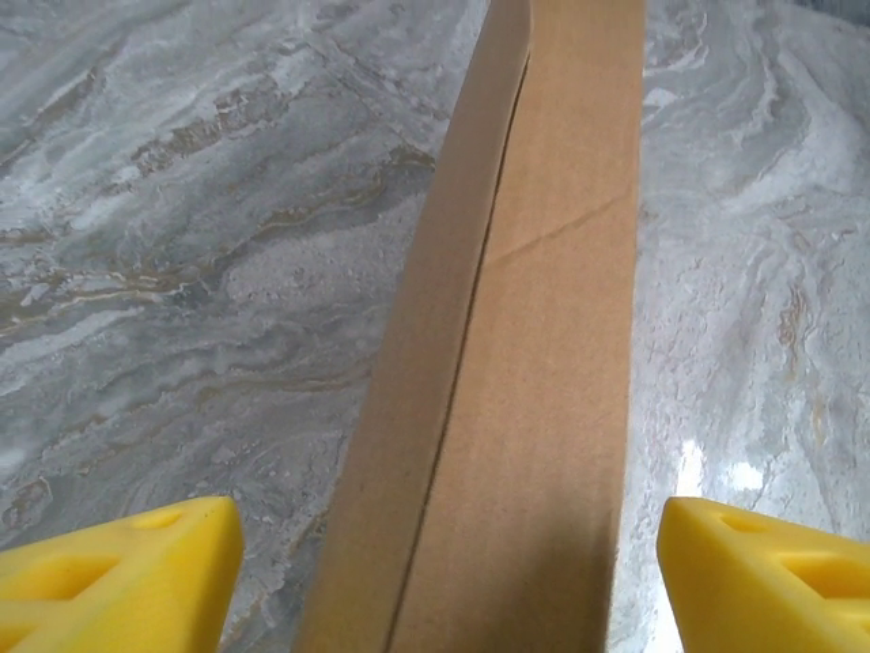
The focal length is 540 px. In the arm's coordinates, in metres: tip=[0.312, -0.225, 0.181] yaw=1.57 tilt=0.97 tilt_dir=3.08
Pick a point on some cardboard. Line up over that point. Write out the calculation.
Cardboard: pixel (469, 543)
Spot straight below the gripper: (449, 528)
Offset right in the image ≈ 0.004 m
Offset up in the image ≈ -0.002 m
Image right, in the arm's axes = (cos(yaw), sin(yaw)) = (cos(1.57), sin(1.57)) = (0.001, 1.000)
Image up, in the arm's axes = (-sin(yaw), cos(yaw)) = (-1.000, 0.001)
Move = offset right · image right + offset up · image up = 0.004 · (0.001, 1.000) + (-0.002) · (-1.000, 0.001) = (0.002, 0.004) m
Goal = tip + move = (0.312, -0.225) + (0.002, 0.004) = (0.314, -0.221) m
Distance to move = √(0.002² + 0.004²) = 0.004 m
Lined up before moving (within 0.02 m)? 0.004 < 0.02, so yes
